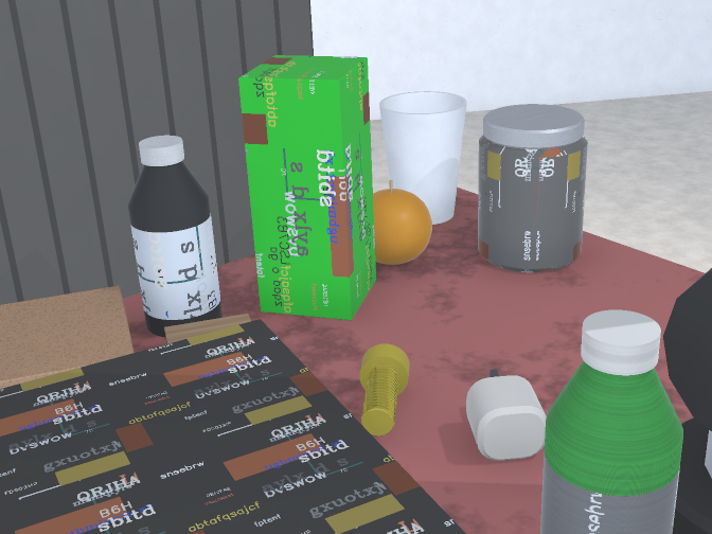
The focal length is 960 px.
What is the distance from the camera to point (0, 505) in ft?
1.416

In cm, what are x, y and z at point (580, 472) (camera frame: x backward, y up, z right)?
(-38.1, -8.2, 8.9)

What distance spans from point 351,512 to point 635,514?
0.119m

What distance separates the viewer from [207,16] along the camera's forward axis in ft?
3.322

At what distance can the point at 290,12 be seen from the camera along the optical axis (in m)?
1.076

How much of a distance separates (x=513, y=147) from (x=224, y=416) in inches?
13.92

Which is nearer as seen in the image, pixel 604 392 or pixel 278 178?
pixel 604 392

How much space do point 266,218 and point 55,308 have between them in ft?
0.528

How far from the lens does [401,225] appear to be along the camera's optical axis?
76.5cm

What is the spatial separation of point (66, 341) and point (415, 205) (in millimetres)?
295

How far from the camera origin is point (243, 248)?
1.134 m

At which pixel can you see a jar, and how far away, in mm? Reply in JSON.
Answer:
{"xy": [531, 187], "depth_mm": 739}

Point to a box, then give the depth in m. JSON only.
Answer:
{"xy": [310, 183], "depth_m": 0.676}

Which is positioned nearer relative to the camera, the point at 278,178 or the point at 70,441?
the point at 70,441

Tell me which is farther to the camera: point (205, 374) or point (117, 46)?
point (117, 46)

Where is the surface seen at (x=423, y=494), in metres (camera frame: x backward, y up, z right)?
(-0.425, -0.101, 0.030)

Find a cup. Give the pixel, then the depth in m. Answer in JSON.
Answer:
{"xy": [425, 146], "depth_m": 0.838}

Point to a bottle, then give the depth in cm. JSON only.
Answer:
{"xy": [173, 238], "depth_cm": 67.0}

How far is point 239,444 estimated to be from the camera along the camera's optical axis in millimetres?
466

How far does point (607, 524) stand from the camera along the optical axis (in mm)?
385

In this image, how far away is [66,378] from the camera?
1.740 ft
